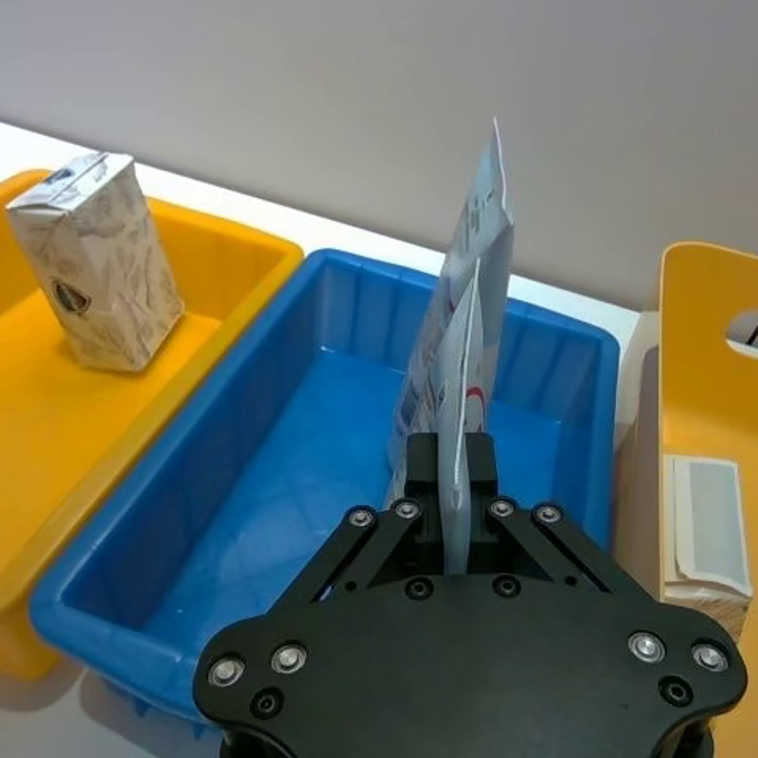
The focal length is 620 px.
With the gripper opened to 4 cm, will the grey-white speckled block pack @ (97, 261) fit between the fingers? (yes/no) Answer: No.
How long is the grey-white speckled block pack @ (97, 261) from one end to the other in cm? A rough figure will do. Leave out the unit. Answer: 10
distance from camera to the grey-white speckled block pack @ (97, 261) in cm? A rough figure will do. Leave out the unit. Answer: 29
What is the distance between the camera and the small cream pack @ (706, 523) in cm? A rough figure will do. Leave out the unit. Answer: 21
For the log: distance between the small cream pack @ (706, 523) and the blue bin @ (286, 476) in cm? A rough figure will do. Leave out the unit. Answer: 20
